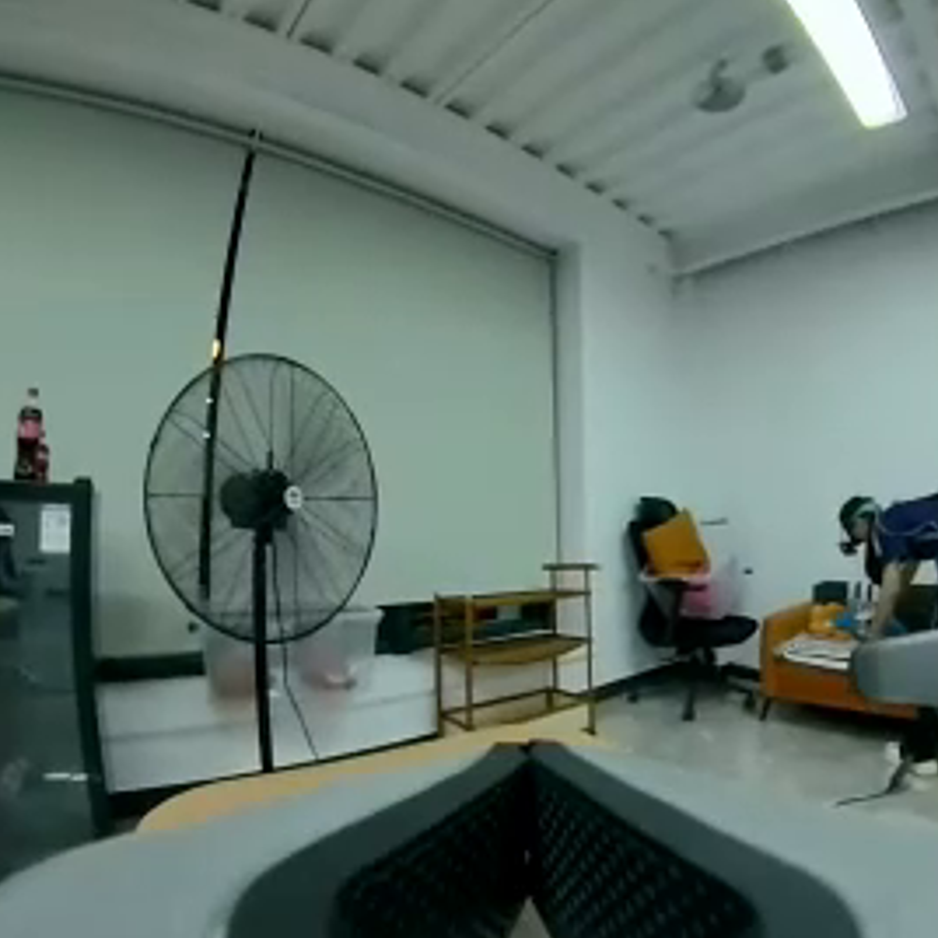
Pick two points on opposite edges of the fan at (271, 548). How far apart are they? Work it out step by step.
Physical size ≈ 59.5 cm
Endpoints: (179, 597), (375, 495)
Apparent size = √((375 − 179)² + (597 − 495)²) = 221 px
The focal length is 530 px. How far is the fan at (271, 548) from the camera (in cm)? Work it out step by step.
Depth = focal length × physical size / apparent size = 530 × 59.5 / 221 = 142.7 cm
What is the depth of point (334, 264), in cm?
210.7
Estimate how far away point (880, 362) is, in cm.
253.7
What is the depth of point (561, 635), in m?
2.56
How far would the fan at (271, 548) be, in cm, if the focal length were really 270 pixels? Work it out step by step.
Depth = focal length × physical size / apparent size = 270 × 59.5 / 221 = 72.7 cm
